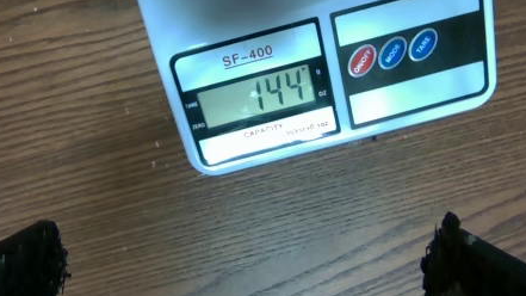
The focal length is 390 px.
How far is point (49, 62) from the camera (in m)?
0.191
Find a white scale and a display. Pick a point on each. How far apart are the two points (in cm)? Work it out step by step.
White scale: pixel (307, 65), depth ~ 17.6 cm
Display: pixel (272, 92), depth ~ 17.9 cm
Difference in the image plane ~ 2.0 cm
Depth difference = 17.9 - 17.6 = 0.3 cm
Distance = sqrt(difference in the image plane**2 + depth difference**2) = sqrt(2.0**2 + 0.3**2) = 2.0 cm
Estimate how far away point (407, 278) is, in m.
0.219
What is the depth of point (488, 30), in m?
0.176
